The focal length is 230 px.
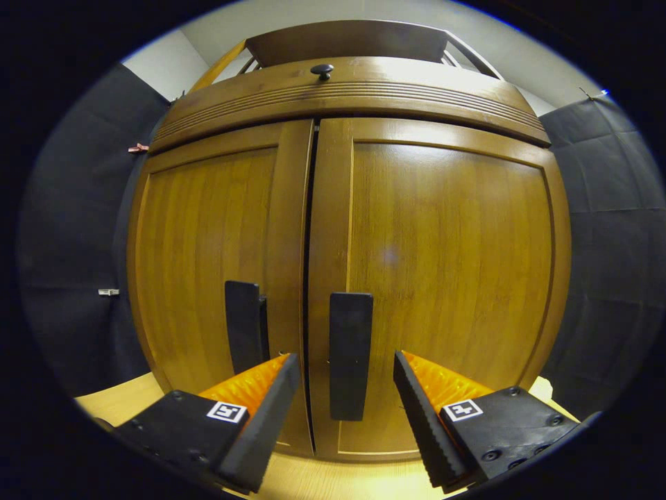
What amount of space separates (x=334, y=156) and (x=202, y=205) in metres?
0.148

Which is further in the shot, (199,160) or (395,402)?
(199,160)

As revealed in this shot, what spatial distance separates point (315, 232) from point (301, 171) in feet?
0.226

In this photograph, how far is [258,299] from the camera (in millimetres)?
163

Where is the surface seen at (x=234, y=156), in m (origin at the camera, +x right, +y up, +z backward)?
(-0.107, 0.114, -0.203)

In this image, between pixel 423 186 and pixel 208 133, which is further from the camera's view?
pixel 208 133

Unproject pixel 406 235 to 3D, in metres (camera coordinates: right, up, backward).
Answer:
(0.060, 0.014, -0.174)

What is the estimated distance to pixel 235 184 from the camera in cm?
20.2

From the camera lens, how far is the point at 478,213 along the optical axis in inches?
6.49

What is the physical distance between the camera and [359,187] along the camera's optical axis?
0.182 m

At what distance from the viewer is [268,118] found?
0.651 ft

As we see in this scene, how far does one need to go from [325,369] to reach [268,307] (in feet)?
0.275

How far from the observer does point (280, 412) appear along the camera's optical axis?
0.281ft

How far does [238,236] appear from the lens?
199mm

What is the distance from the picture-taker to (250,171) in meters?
0.200

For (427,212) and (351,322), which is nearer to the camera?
(351,322)

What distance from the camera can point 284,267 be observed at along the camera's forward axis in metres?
0.193

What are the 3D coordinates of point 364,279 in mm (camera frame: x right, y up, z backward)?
(26, -27, -178)

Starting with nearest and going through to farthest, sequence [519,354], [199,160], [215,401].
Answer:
[215,401], [519,354], [199,160]

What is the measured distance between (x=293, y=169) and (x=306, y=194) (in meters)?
0.032

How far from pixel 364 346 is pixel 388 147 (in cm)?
19.0

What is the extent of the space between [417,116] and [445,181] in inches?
3.55

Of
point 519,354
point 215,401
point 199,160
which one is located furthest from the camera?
point 199,160
